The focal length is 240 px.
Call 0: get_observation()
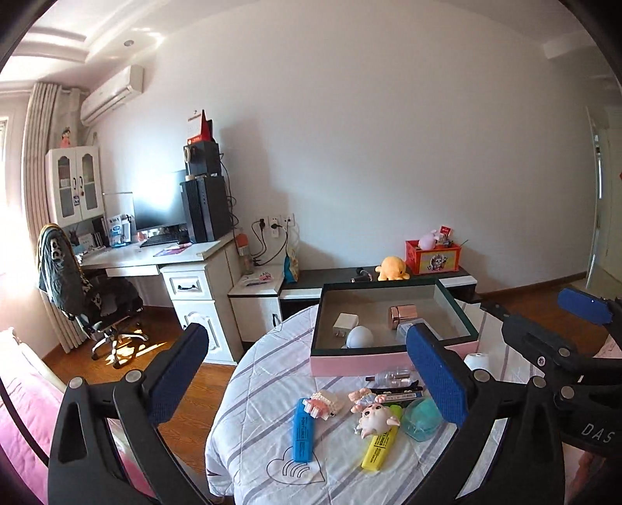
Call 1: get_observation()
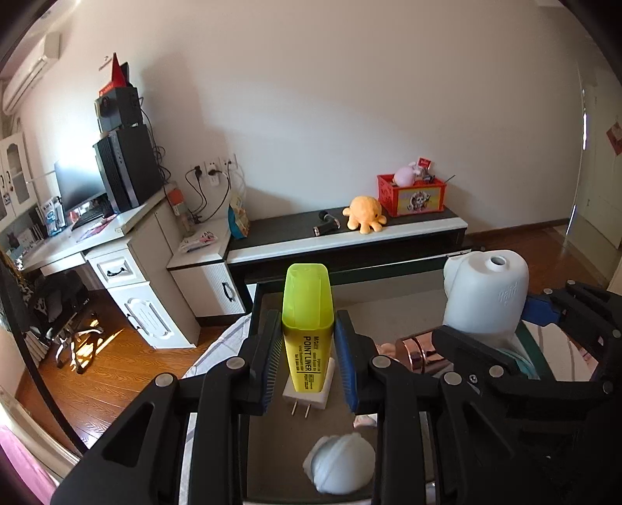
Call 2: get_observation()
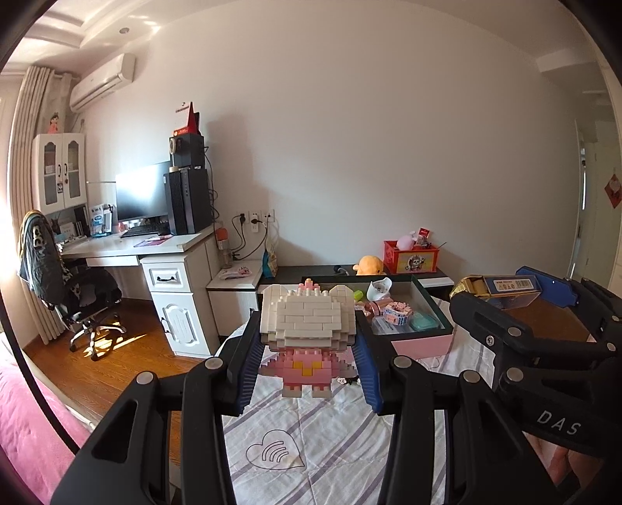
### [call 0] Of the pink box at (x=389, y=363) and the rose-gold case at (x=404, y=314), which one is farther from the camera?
rose-gold case

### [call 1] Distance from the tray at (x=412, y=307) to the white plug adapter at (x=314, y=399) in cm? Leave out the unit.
17.2

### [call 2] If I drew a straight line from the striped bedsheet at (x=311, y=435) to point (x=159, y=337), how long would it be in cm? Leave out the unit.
164.2

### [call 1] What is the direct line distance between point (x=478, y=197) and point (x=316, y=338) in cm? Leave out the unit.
178.6

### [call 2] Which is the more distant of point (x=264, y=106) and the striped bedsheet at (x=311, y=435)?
point (x=264, y=106)

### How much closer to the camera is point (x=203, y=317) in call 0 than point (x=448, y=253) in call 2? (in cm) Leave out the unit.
39.5

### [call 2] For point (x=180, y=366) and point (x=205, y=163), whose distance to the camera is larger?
point (x=205, y=163)

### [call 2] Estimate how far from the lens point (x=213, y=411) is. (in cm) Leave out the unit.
5.4

